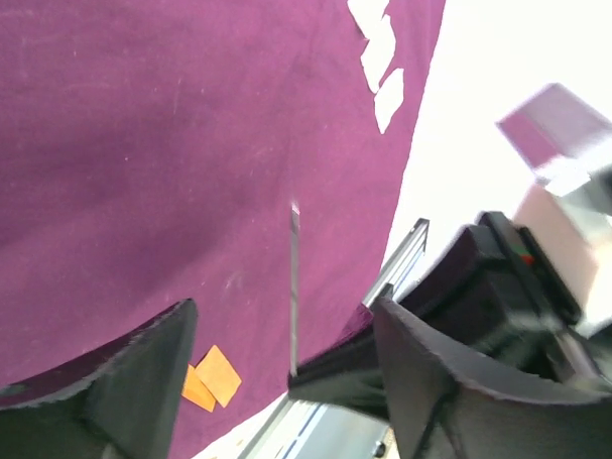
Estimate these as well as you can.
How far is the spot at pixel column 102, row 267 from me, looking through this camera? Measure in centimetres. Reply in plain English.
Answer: Measured from the camera, the spot at pixel column 102, row 267 is 19.7 centimetres away.
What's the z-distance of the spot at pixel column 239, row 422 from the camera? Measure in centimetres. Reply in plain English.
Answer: Relative to the camera, the spot at pixel column 239, row 422 sits at a depth of 35.1 centimetres.
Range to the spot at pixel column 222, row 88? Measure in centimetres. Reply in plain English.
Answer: The z-distance from the camera to the spot at pixel column 222, row 88 is 23.5 centimetres.
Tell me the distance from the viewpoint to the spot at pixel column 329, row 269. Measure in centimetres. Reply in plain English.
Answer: The spot at pixel column 329, row 269 appears at a camera distance of 43.7 centimetres.
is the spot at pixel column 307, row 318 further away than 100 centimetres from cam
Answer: No
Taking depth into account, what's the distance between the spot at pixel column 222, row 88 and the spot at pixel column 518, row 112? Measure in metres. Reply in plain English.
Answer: The straight-line distance between the spot at pixel column 222, row 88 and the spot at pixel column 518, row 112 is 0.165 metres.
